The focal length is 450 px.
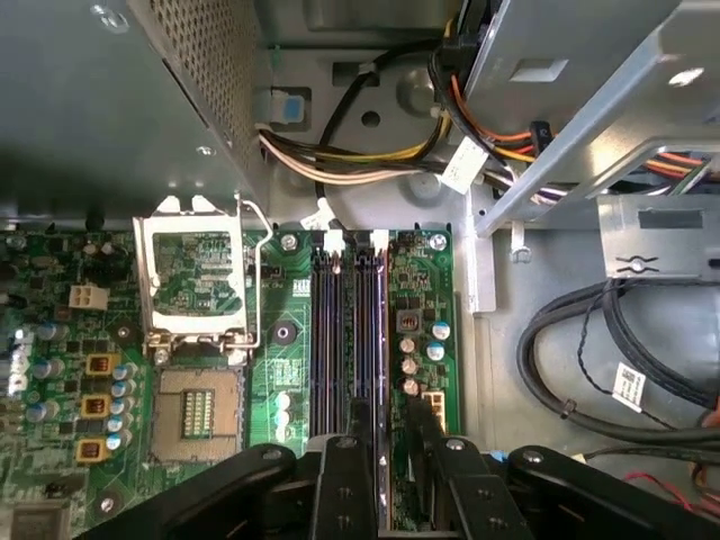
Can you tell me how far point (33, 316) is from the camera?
20.9cm

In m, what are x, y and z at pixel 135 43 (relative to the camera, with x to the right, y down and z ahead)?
(-0.051, -0.053, 0.100)

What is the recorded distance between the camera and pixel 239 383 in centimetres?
20.2

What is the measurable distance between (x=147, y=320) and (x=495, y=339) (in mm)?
167

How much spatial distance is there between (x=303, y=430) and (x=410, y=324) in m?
0.068

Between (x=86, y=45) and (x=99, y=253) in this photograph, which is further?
(x=99, y=253)

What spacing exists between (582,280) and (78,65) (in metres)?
0.226

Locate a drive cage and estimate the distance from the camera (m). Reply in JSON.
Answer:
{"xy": [585, 125], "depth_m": 0.114}

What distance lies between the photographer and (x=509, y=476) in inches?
4.06

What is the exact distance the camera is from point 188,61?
0.400 ft

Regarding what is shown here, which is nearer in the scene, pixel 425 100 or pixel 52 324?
pixel 52 324

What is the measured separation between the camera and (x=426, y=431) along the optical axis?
0.419 feet

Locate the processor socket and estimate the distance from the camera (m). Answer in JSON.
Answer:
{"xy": [197, 282], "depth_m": 0.213}

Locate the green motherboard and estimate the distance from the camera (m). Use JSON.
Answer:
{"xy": [282, 372], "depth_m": 0.206}

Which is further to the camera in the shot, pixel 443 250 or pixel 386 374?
pixel 443 250

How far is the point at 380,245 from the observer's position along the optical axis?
0.199 m

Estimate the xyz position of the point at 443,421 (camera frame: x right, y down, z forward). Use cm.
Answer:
(3.6, 6.4, 19.3)

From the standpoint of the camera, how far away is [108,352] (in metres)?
0.205

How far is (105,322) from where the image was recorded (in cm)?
20.9

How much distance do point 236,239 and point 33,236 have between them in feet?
0.359
